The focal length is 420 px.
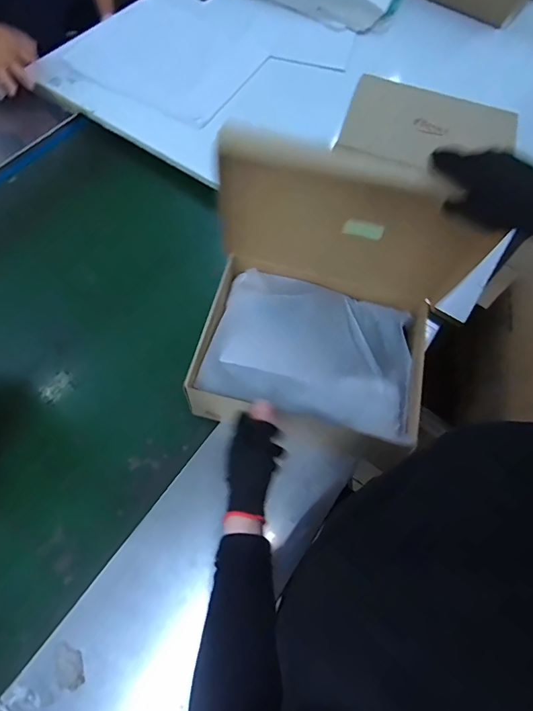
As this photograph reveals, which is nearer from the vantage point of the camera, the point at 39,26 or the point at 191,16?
the point at 191,16

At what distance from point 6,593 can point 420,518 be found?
2.021 ft

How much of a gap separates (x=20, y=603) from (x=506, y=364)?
0.896 meters

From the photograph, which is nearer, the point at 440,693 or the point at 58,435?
the point at 440,693

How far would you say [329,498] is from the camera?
65.9 cm

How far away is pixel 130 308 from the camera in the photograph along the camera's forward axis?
0.967 m

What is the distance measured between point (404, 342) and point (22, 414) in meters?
0.633

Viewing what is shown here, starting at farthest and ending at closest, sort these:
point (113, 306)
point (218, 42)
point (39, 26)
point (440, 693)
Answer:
point (39, 26) → point (218, 42) → point (113, 306) → point (440, 693)

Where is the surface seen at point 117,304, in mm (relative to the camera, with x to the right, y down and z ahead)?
(-343, -117, 956)

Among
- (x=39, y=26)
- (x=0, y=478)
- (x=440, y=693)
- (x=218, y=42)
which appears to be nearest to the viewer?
(x=440, y=693)

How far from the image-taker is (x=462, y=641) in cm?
31.2

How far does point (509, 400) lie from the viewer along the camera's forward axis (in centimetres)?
75.4

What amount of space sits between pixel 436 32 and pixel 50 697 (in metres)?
1.829

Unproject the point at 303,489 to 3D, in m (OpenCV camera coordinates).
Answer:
(0.059, 0.217, 0.674)

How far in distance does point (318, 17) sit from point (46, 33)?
3.025ft

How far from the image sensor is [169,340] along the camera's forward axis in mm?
983

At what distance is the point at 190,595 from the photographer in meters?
0.601

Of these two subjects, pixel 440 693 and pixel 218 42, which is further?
pixel 218 42

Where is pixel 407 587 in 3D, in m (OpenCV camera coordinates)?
(0.112, 0.185, 0.334)

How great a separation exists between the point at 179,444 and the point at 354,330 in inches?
13.82

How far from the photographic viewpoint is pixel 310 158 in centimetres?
44.4

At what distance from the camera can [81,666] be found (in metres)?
0.551

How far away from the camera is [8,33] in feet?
2.974
